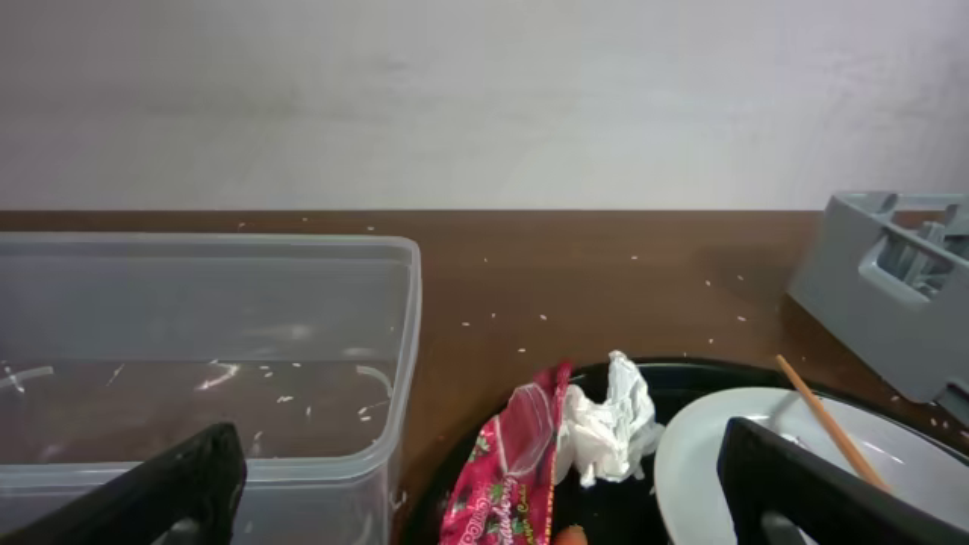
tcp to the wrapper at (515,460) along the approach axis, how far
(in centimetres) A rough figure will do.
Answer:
13
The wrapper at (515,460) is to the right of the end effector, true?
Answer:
Yep
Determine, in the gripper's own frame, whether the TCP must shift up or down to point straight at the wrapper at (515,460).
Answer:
down
